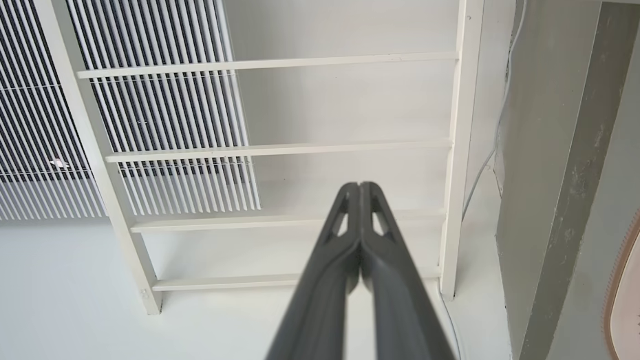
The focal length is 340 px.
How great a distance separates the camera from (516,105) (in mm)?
785

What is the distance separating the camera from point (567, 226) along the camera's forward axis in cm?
65.4

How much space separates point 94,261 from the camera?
3.540 ft

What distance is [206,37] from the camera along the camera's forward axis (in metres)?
0.749

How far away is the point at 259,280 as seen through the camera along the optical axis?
3.183 ft

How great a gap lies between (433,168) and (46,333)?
1235 millimetres

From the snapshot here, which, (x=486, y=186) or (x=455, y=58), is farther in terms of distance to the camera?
(x=486, y=186)

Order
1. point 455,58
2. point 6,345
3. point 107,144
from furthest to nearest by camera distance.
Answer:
1. point 6,345
2. point 107,144
3. point 455,58

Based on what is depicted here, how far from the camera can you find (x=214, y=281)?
0.993 meters

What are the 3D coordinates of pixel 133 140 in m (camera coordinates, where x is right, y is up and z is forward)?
(-0.450, 0.096, 0.851)

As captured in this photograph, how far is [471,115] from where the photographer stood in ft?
2.288

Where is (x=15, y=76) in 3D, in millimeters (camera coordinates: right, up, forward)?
(-793, 269, 903)

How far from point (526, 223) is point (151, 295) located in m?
1.010

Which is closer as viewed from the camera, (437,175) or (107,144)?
(107,144)

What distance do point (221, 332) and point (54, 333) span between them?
48.9 centimetres

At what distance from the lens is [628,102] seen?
20.24 inches

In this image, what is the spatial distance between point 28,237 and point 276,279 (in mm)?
821

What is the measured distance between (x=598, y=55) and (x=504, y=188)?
0.450 meters

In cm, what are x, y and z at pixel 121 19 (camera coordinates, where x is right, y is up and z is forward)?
(-42.5, 34.5, 73.4)

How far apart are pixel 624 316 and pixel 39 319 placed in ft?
4.566

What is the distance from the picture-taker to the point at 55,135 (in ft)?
3.251

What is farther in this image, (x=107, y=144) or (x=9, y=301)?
(x=9, y=301)

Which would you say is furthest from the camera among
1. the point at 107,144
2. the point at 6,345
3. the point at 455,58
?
the point at 6,345
